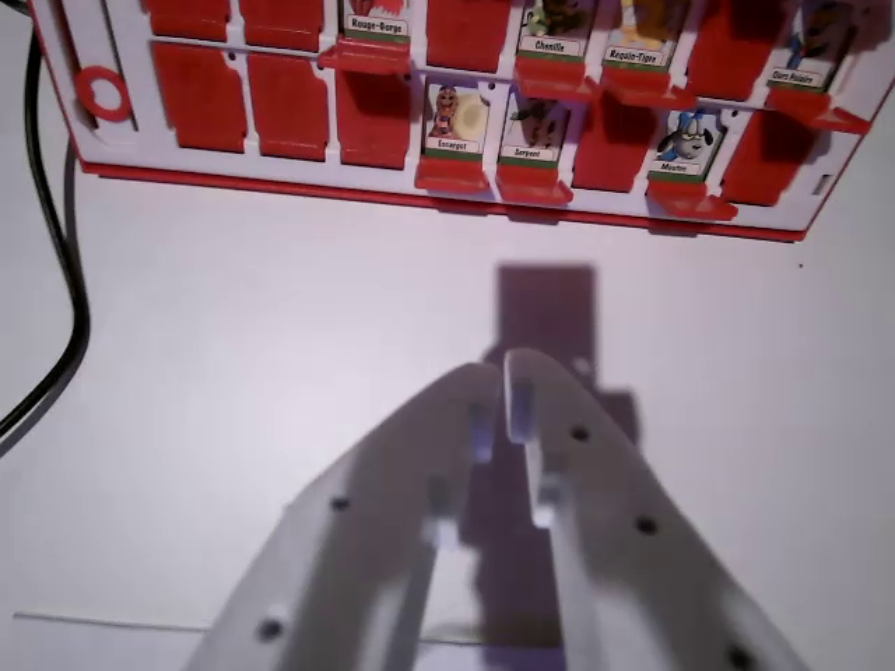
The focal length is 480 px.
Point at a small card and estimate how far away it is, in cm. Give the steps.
Pixel: (645, 38)
Edges: (613, 29), (679, 36)
Span in the image = √((679 − 613)² + (36 − 29)²) = 66 px
Physical span ≈ 2.4 cm
Depth = focal length × physical span / span in the image = 480 × 2.4 / 66 = 17.5 cm
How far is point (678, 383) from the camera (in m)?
0.21
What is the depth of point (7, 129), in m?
0.21
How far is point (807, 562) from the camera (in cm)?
20.5
